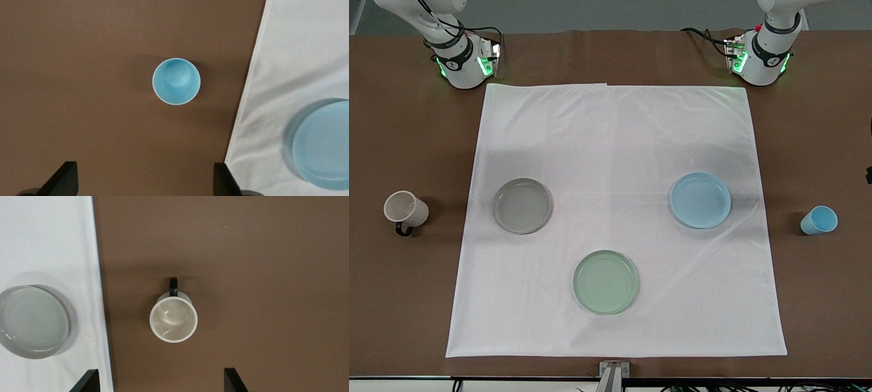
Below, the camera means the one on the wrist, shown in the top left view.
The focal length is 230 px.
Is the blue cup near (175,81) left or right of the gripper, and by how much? Right by 4.0 cm.
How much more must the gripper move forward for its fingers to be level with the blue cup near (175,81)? Around 28.1 cm.
